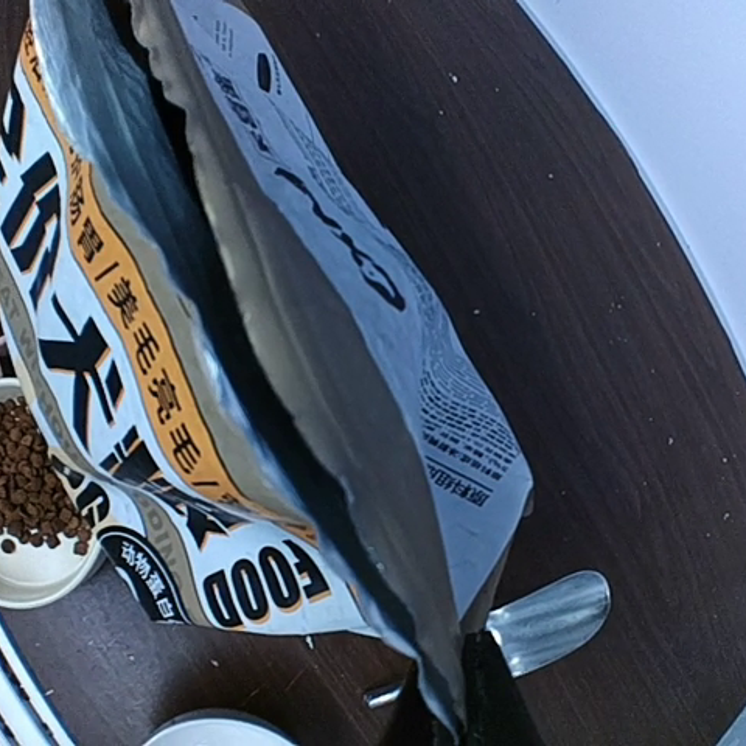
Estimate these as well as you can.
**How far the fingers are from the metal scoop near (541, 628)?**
approximately 25 cm

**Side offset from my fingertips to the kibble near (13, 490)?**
left: 25 cm

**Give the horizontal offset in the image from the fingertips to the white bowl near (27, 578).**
left: 25 cm

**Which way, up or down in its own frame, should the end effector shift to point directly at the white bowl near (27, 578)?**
down

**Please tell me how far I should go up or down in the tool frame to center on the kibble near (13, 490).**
down: 6 cm

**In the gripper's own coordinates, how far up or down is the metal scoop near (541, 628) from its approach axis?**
down: 19 cm

